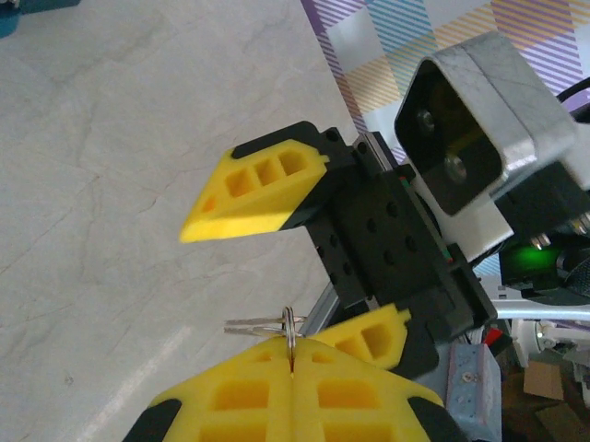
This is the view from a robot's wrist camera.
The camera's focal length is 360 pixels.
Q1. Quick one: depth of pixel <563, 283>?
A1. Around 21.0cm.

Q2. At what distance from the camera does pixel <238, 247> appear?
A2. Around 41.4cm.

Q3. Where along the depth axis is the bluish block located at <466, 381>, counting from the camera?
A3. Around 78.1cm.

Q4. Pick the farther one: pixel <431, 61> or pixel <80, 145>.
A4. Pixel <80, 145>.

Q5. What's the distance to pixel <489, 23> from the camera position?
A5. Around 56.7cm.

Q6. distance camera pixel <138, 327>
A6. Around 31.2cm.

